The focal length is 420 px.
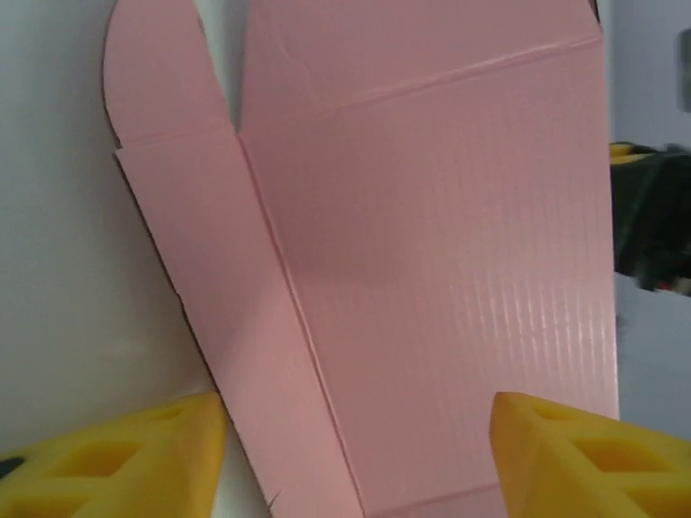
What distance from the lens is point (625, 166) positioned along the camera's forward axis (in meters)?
0.183

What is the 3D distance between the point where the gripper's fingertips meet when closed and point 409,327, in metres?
0.035

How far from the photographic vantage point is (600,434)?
7.0cm

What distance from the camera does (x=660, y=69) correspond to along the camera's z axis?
0.540 metres

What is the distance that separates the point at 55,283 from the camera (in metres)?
0.079

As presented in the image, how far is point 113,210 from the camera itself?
86 mm

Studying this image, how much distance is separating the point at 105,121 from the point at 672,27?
2.258 ft

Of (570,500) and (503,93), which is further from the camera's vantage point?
(503,93)

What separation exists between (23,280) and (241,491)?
0.077 m

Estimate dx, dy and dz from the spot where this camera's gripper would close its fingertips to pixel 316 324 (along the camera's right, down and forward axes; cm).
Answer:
(-0.9, -1.7, 2.4)

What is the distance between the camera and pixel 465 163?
0.341 ft

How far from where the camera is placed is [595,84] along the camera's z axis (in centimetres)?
9.9

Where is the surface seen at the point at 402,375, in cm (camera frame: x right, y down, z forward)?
(1.8, 3.4, 12.5)

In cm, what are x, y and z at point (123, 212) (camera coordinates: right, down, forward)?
(-4.5, -1.0, 8.7)

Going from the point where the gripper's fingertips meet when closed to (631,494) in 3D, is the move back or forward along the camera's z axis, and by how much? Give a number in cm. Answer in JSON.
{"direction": "back", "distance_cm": 3.7}

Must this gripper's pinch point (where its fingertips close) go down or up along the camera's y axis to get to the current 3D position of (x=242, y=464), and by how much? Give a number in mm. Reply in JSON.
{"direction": "down", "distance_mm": 21}

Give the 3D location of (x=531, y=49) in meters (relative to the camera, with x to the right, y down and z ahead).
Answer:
(0.044, -0.048, 0.096)

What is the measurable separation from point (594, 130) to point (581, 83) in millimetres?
12

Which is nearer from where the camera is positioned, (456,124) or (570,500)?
(570,500)

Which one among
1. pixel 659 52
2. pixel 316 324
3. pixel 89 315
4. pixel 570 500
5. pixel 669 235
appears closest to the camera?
pixel 570 500

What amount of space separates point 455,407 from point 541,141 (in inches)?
3.16

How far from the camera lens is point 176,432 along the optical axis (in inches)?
2.87

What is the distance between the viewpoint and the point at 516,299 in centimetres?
11.8

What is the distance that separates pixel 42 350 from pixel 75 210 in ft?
0.087

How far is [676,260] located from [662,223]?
1.7cm

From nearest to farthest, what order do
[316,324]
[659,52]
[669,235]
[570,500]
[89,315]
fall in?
[570,500], [89,315], [316,324], [669,235], [659,52]

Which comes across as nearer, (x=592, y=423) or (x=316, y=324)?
(x=592, y=423)
